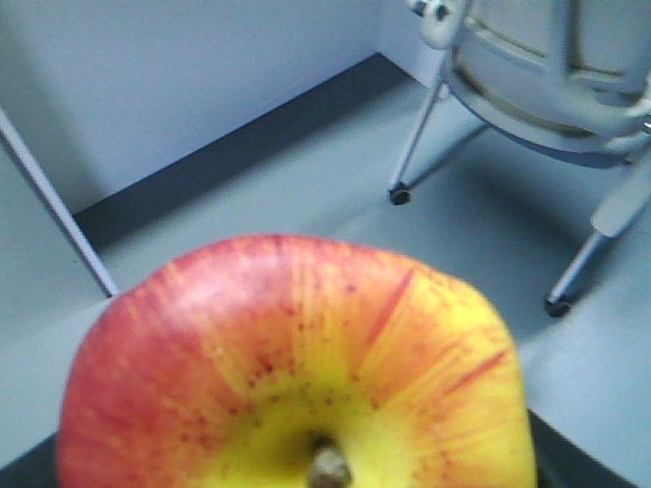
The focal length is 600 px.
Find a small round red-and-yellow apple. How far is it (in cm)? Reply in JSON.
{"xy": [297, 405], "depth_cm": 8.6}
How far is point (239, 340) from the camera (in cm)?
8.3
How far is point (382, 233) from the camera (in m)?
1.559
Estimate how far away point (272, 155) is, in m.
1.745
